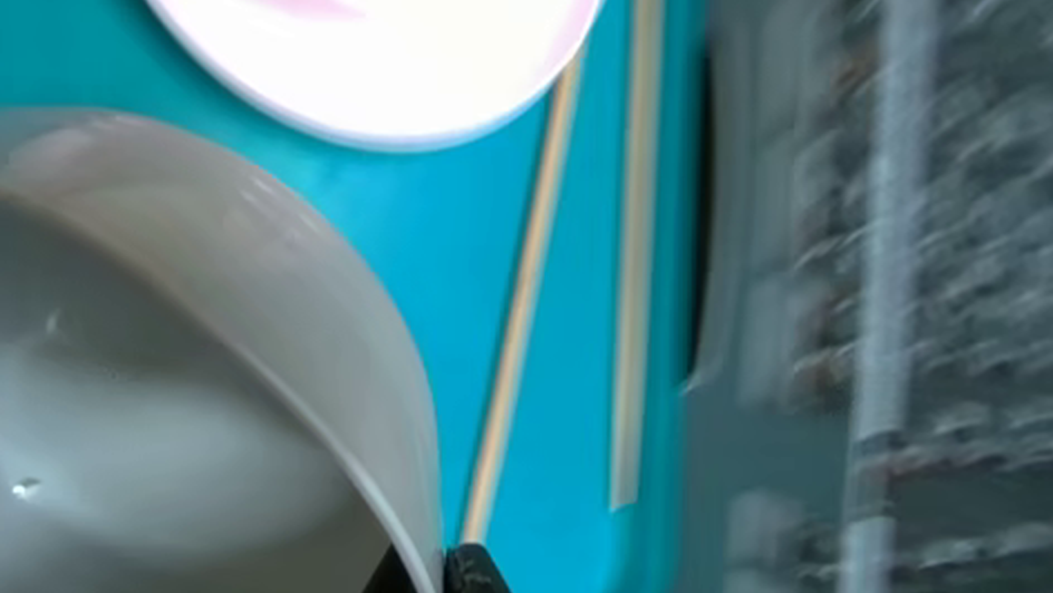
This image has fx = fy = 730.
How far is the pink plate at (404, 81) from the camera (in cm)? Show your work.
Real size ≈ 14.7 cm
Opposite edges: (172, 32), (585, 32)
Apparent size = 585 - 172 = 413 px
Distance from the camera = focal length · real size / apparent size = 730 · 14.7 / 413 = 26.0 cm
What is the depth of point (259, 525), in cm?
13.5
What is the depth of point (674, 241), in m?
0.310
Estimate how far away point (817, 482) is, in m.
0.258
